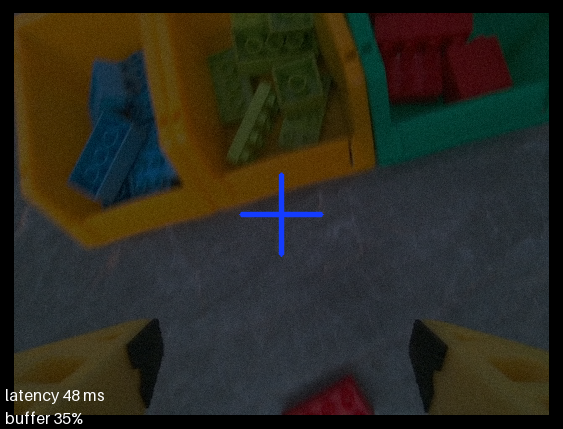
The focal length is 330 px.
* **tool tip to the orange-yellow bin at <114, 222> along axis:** 155 millimetres
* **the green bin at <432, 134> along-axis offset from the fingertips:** 142 millimetres
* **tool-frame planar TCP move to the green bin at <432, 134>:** 95 millimetres right; 25 millimetres up
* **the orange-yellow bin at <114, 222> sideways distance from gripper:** 133 millimetres left
